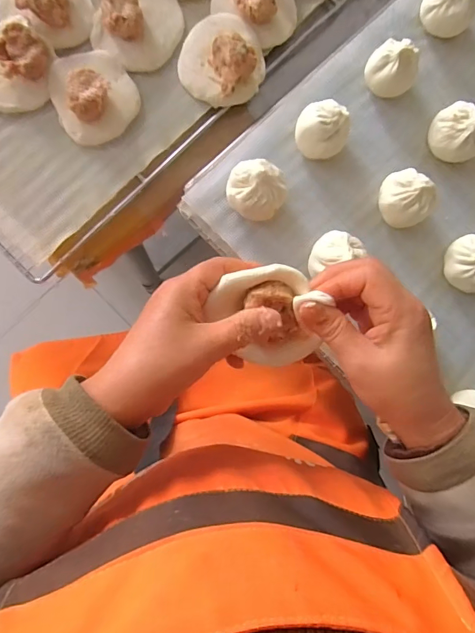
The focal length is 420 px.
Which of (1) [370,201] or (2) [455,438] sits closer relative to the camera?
(2) [455,438]

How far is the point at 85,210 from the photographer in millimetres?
431

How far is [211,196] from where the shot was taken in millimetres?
414

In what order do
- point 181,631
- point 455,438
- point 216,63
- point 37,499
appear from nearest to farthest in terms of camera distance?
point 181,631 < point 37,499 < point 455,438 < point 216,63

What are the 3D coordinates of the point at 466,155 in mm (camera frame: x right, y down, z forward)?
(232, -164, 426)

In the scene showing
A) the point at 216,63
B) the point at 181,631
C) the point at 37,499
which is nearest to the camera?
the point at 181,631

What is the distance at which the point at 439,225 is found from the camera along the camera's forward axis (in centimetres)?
44.1

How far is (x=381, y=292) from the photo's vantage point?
0.837 ft

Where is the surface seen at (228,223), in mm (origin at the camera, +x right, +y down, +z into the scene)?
(-9, -91, 416)

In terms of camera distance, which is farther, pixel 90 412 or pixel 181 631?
pixel 90 412

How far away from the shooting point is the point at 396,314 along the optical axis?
0.831 feet

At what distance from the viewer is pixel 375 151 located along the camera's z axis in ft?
1.451

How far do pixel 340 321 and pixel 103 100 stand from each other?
1.039ft

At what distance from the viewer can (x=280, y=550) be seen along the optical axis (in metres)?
0.188

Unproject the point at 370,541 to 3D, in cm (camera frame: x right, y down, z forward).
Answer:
(7.0, 11.9, 22.2)

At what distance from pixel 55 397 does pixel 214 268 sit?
0.404 feet

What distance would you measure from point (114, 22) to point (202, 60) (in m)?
0.088

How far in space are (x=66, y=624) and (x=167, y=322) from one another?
149 mm

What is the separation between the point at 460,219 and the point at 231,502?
1.251 feet

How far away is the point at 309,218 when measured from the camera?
430 millimetres

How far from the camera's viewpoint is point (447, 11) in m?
0.422

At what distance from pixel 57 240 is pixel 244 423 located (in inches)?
10.59

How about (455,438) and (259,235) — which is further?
(259,235)
